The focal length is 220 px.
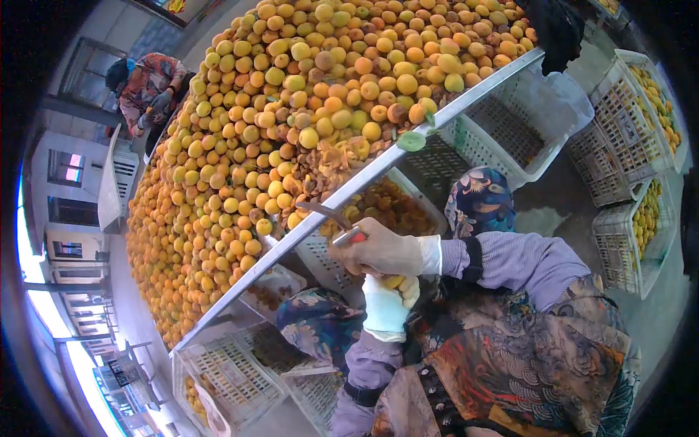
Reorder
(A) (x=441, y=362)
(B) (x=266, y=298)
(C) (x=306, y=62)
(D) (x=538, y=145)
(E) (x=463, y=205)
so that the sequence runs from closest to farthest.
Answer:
(A) (x=441, y=362)
(E) (x=463, y=205)
(C) (x=306, y=62)
(D) (x=538, y=145)
(B) (x=266, y=298)

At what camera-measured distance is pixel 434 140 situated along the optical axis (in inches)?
30.58

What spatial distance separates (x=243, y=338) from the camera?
777mm

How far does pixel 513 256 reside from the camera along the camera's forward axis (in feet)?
0.783

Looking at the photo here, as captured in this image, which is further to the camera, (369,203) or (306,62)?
(369,203)

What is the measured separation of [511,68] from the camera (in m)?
0.298

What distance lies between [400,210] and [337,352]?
0.444m

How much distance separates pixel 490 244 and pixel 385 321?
0.601 feet

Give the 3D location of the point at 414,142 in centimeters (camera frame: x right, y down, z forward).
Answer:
(9.5, -13.9, 35.5)

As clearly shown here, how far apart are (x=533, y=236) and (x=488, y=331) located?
14.4 cm

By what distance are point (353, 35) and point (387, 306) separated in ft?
1.848

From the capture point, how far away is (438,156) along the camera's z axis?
788mm

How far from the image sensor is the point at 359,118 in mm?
412

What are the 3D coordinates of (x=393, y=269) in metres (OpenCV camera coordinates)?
(0.041, 0.055, 0.264)

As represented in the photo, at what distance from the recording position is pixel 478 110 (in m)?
0.715

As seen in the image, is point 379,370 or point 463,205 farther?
point 463,205

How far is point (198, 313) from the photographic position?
0.545 metres

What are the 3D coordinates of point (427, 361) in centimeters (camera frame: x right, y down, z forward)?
(10.1, 20.4, 27.5)

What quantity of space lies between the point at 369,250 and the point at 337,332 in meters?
0.249

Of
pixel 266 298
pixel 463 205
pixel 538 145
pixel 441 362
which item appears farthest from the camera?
pixel 266 298

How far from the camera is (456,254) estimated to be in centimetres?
26.7

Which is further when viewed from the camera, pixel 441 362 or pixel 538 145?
pixel 538 145

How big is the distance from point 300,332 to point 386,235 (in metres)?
0.277
